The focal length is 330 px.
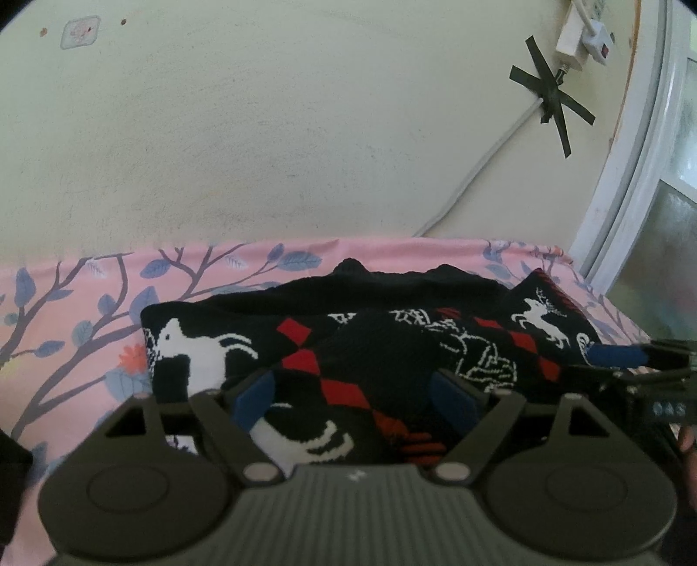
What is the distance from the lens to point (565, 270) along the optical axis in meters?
0.446

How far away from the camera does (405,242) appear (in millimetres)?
339

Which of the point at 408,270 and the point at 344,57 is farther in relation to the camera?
the point at 408,270

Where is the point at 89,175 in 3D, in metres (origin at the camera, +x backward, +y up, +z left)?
(-0.178, 0.098, 0.211)

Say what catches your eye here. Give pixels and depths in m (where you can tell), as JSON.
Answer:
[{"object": "white cable", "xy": [474, 170]}, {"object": "black knitted sweater", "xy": [374, 343]}, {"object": "white plug", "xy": [579, 42]}, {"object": "cream wall", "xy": [283, 130], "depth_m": 0.232}, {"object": "black cross", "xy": [551, 93], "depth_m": 0.283}, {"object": "pink bedsheet", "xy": [78, 304], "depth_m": 0.183}]

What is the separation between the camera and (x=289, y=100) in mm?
217

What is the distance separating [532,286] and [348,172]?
0.209 m

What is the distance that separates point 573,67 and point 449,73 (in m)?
0.206

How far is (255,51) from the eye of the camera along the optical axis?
0.180m

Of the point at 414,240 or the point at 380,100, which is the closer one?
the point at 380,100

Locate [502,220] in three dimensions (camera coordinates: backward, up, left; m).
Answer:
(-0.385, 0.102, -0.198)

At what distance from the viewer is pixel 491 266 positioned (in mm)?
383

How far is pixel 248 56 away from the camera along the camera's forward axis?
0.591ft

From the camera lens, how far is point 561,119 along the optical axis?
316 millimetres

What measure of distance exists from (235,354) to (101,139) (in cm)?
20.0

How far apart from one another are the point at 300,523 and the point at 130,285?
250 millimetres

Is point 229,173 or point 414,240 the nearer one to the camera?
point 229,173

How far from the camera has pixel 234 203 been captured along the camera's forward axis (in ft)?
0.836
